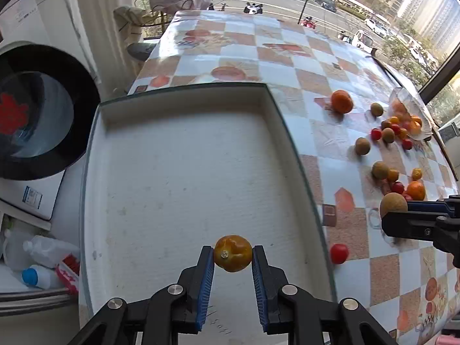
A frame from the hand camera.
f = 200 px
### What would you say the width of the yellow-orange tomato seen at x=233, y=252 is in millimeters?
22

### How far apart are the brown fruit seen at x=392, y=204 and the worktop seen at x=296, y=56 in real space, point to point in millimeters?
344

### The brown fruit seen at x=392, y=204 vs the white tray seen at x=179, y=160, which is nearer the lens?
brown fruit

